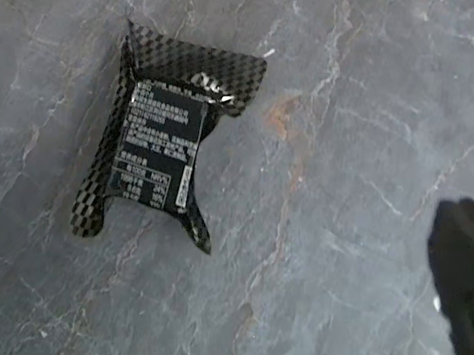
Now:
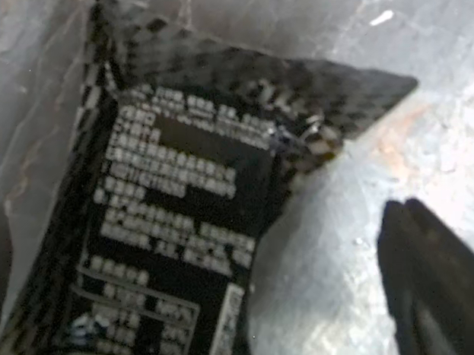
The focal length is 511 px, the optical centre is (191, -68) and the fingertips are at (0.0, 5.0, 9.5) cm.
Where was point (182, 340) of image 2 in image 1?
[163, 192]
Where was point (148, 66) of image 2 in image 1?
[148, 67]
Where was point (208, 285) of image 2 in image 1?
[175, 166]
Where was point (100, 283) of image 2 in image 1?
[125, 164]
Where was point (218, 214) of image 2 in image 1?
[180, 132]
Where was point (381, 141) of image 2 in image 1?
[271, 115]
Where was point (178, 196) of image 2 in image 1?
[161, 123]
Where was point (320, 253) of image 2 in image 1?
[241, 174]
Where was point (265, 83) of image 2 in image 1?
[204, 75]
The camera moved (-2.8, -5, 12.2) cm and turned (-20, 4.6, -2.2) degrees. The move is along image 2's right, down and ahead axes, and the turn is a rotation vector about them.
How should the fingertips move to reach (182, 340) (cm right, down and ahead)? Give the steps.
Match in image 1: (163, 192)
Lens distortion: small
Without the rotation = (163, 192) rotated by (20, -4.6, 2.2) degrees = (120, -6)
Parallax in y = -6 − 340 = -346 px
Pixels from centre = -6 − (-68) = 62 px
Depth = (focal length × move down − pixels from centre × move ahead) ÷ parallax = (511 × (-5) − 62 × 12.2) ÷ (-346) = (-2555 − 756.4) ÷ (-346) = -3311.4 ÷ (-346) = 9.6 cm
Right of the camera ≈ -0.2 cm
Down from the camera ≈ 7.2 cm
From the fingertips = (right, down, depth) − fingertips = (-0.2, 7.2, 9.6) − (0.0, 5.0, 9.5) = (-0.2, 2.2, 0.1) cm
If I closed now, would that point be between the fingertips? no
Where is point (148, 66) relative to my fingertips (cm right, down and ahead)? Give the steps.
Match in image 1: (148, 67)
Lens distortion: small
Without the rotation = (148, 67) rotated by (20, -4.6, 2.2) degrees = (106, -117)
Parallax in y = -117 − 66 = -183 px
Pixels from centre = -117 − (-68) = -49 px
Depth = (focal length × move down − pixels from centre × move ahead) ÷ parallax = (511 × (-5) − (-49) × 12.2) ÷ (-183) = (-2555 − (-597.8)) ÷ (-183) = -1957.2 ÷ (-183) = 10.7 cm
Right of the camera ≈ -0.9 cm
Down from the camera ≈ 2.6 cm
From the fingertips = (right, down, depth) − fingertips = (-0.9, 2.6, 10.7) − (0.0, 5.0, 9.5) = (-0.9, -2.4, 1.2) cm
If I closed now, would that point be between the fingertips? no
